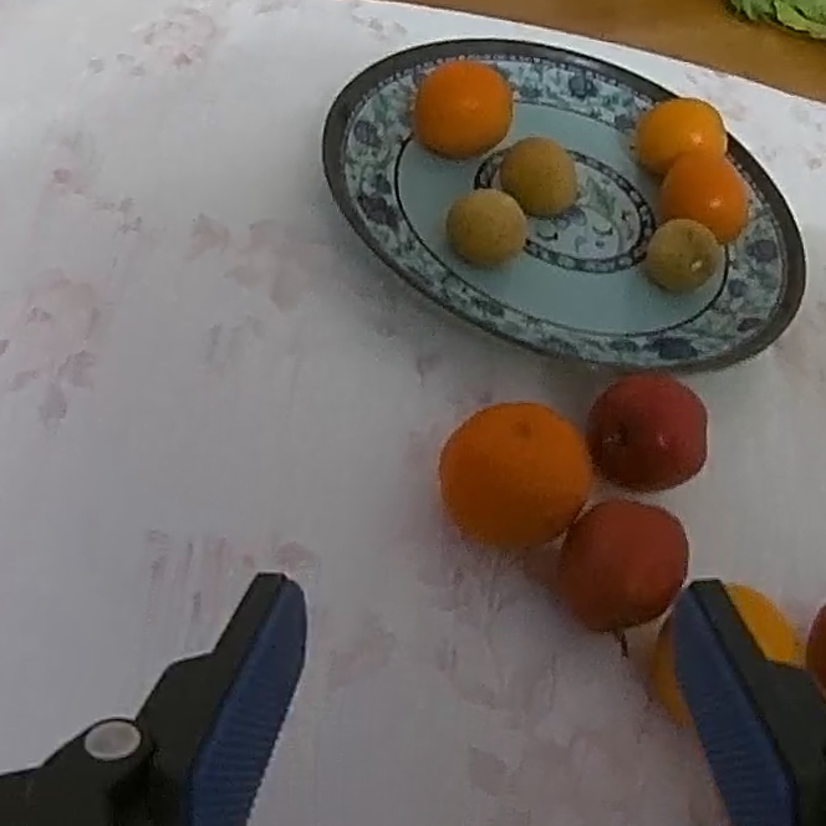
Which is the more compact object in reality, the small yellow-green fruit at column 484, row 227 or the orange at column 518, row 463?
the small yellow-green fruit

To bring the white flowery cloth at column 76, row 356 over to the small yellow-green fruit at column 484, row 227, does the robot need to move it down or up in the image?
up

Pretend the robot grabs the white flowery cloth at column 76, row 356 and brings it to the orange at column 518, row 463. Does the gripper carry it left or right in the frame?
right

To get the small yellow-green fruit at column 484, row 227 onto the orange at column 518, row 463, is the required image direction down or up?
down

